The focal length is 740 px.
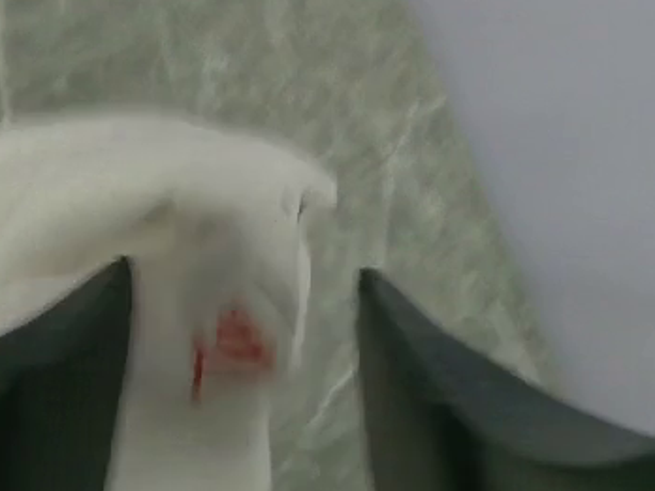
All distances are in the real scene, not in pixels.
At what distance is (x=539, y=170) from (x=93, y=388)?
0.57 metres

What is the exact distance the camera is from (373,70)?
1.978ft

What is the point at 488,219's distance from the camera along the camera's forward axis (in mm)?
649

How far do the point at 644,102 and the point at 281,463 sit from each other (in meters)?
0.37

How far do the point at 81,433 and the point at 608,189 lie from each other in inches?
22.06

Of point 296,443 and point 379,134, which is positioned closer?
point 296,443

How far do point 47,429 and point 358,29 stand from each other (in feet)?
1.82

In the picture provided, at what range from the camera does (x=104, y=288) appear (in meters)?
0.12

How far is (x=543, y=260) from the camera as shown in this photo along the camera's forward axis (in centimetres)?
66.7

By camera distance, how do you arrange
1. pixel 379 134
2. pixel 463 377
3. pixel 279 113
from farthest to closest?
pixel 379 134
pixel 279 113
pixel 463 377

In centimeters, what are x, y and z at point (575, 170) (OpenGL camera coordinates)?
(20.1, 6.2, -61.3)

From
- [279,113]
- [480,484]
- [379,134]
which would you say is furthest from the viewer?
[379,134]

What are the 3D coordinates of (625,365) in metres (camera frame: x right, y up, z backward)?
(0.248, -0.100, -0.641)

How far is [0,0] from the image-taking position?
0.43 m

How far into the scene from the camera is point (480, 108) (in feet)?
2.17

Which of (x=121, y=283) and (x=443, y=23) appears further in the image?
(x=443, y=23)

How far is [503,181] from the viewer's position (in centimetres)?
66.6

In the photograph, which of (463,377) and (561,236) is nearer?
(463,377)

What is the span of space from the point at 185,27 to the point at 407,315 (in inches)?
17.10

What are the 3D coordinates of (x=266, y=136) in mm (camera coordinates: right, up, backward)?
(-44, 79, -527)

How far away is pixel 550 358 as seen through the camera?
26.00 inches

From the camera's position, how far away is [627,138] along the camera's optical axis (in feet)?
1.88

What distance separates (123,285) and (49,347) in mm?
35
